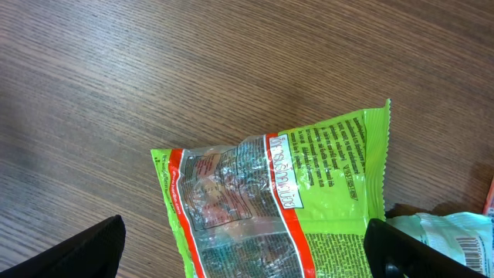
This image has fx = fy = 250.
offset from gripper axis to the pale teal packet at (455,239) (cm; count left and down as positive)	(-14.8, 6.6)
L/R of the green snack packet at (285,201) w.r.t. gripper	right
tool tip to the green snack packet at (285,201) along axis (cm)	4.7
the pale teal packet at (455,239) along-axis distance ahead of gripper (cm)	5.8
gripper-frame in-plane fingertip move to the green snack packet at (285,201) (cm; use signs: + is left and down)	(-2.4, 2.4)
